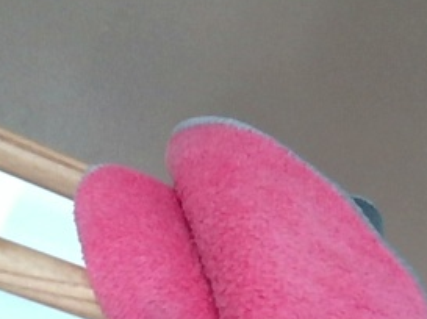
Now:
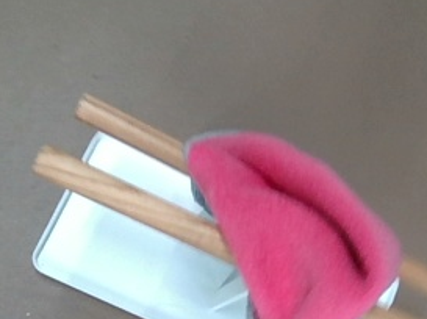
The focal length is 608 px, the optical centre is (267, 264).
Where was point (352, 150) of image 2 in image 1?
[332, 154]
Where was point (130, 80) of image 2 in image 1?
[32, 82]
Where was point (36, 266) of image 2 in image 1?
out of view
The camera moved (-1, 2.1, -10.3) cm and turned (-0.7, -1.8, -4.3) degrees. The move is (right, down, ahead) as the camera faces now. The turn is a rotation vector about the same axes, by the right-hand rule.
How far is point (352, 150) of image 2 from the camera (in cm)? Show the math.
In image 1: (332, 154)
Lens distortion: small
With the camera's turn undone = (332, 154) rotated by (0.7, 1.8, 4.3) degrees = (360, 152)
Shift in x = 360 - 352 = 8 px, too small to triangulate
Depth by eye ≈ 46.2 cm
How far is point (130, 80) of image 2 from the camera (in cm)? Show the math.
In image 1: (32, 82)
Lens distortion: small
With the camera's turn undone = (32, 82) rotated by (0.7, 1.8, 4.3) degrees = (67, 60)
Shift in x = 67 - 130 = -63 px
Pixels from centre = 67 - 267 = -200 px
Depth = (focal length × move right - pixels from centre × move ahead) / shift = (608 × (-1) - (-200) × (-10.3)) / (-63) = (-608 - 2060) / (-63) = -2668 / (-63) = 42.3 cm
